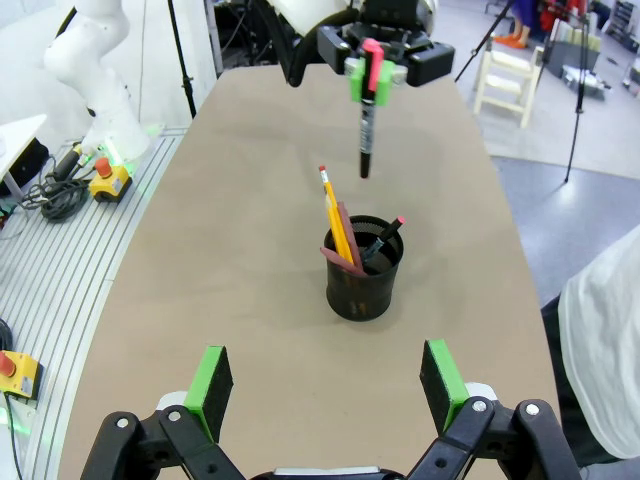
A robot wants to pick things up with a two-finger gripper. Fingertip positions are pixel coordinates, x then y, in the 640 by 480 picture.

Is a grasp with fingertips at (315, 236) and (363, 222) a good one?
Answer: Yes

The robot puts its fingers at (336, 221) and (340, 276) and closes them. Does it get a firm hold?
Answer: No

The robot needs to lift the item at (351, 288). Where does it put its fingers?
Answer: [[315, 271], [359, 228]]

